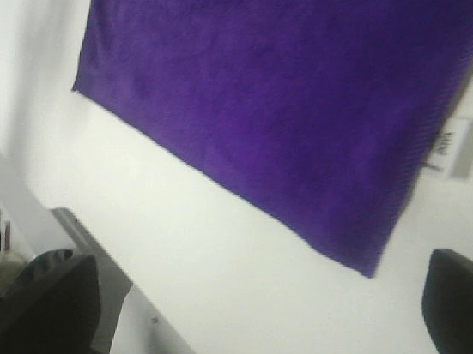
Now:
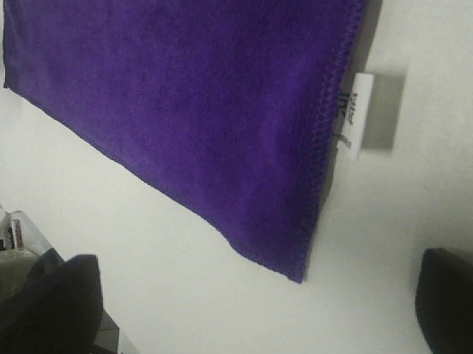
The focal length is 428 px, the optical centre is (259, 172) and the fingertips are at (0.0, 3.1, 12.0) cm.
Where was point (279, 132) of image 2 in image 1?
[372, 155]
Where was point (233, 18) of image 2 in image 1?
[341, 63]
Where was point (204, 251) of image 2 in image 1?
[276, 250]
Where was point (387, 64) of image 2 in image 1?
out of view
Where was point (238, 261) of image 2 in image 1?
[310, 260]
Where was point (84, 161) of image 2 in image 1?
[156, 166]
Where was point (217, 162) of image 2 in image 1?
[303, 175]
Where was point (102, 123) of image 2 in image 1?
[185, 134]
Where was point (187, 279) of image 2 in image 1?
[253, 275]
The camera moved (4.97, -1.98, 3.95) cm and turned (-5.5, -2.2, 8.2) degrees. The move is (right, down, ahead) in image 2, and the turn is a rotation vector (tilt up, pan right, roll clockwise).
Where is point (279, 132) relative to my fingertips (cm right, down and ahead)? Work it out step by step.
Same point in image 1: (372, 155)
Lens distortion: small
Corrected for the turn = (372, 155) rotated by (5.5, 2.2, -8.2) degrees = (384, 96)
Disparity in x = 384 − 279 = 105 px
Pixels from centre = 384 − 259 = 125 px
Depth = (focal length × move right − pixels from centre × move ahead) ÷ disparity = (428 × 4.97 − 125 × 3.95) ÷ 105 = (2127.16 − 493.75) ÷ 105 = 1633.41 ÷ 105 = 15.6 cm
Right of the camera = (x − centre x) × depth ÷ focal length = (279 − 259) × 15.6 ÷ 428 = 0.7 cm
Down from the camera = (y − centre y) × depth ÷ focal length = (132 − 172) × 15.6 ÷ 428 = -1.5 cm
Offset = (right, down, depth) − fingertips = (0.7, -1.5, 15.6) − (0.0, 3.1, 12.0) = (0.7, -4.6, 3.6) cm
If I closed now, would that point be between the fingertips? no
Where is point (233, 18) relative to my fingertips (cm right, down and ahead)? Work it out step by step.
Same point in image 1: (341, 63)
Lens distortion: small
Corrected for the turn = (341, 63) rotated by (5.5, 2.2, -8.2) degrees = (341, 5)
Disparity in x = 341 − 233 = 108 px
Pixels from centre = 341 − 259 = 82 px
Depth = (focal length × move right − pixels from centre × move ahead) ÷ disparity = (428 × 4.97 − 82 × 3.95) ÷ 108 = (2127.16 − 323.9) ÷ 108 = 1803.26 ÷ 108 = 16.7 cm
Right of the camera = (x − centre x) × depth ÷ focal length = (233 − 259) × 16.7 ÷ 428 = -1.0 cm
Down from the camera = (y − centre y) × depth ÷ focal length = (18 − 172) × 16.7 ÷ 428 = -6.0 cm
Offset = (right, down, depth) − fingertips = (-1.0, -6.0, 16.7) − (0.0, 3.1, 12.0) = (-1.0, -9.1, 4.7) cm
If I closed now, would that point be between the fingertips? no
